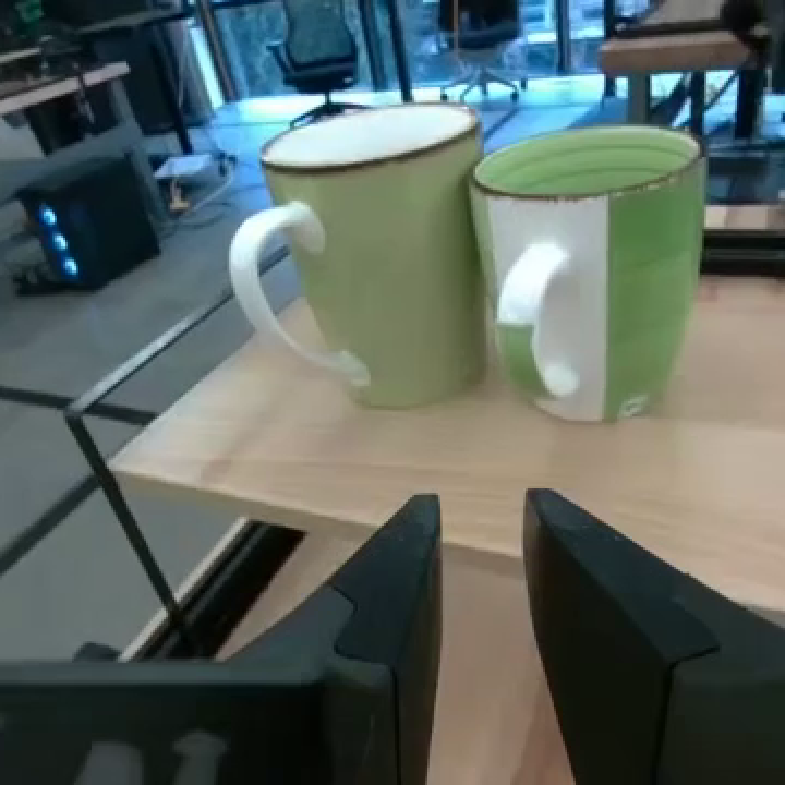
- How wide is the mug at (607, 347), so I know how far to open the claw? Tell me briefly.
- The mug at (607, 347): about 3.1 inches.
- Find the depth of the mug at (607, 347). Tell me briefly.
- Close to 10.5 inches.
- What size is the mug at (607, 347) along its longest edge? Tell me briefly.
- 4.8 inches or so.
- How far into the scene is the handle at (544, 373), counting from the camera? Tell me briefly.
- About 9.9 inches.
